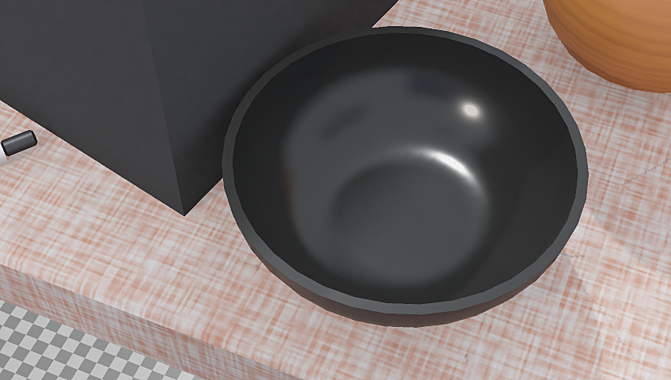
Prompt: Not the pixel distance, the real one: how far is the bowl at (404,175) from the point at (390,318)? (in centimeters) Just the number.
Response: 7.2

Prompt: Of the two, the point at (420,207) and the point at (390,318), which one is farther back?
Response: point at (420,207)

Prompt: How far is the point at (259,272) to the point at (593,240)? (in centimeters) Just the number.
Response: 10.2

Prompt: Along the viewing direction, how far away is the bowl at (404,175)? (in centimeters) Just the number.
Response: 34.0

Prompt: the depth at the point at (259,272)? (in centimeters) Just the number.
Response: 32.4

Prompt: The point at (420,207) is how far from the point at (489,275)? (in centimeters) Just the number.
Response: 3.4

